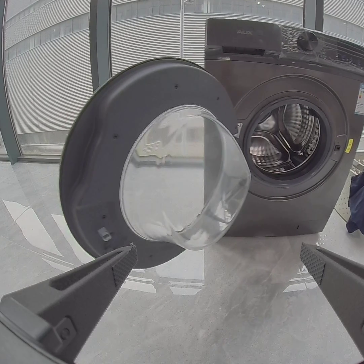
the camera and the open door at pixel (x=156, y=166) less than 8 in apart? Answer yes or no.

no

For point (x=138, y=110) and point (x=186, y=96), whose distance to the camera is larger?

Point (x=186, y=96) is the more distant one.

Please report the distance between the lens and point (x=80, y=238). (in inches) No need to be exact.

The camera is 10 in from point (x=80, y=238).

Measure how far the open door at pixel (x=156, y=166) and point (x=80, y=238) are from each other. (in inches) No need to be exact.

Somewhere around 7 in.

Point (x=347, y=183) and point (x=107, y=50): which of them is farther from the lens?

point (x=107, y=50)

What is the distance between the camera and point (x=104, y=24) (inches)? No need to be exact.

The depth is 36 in.

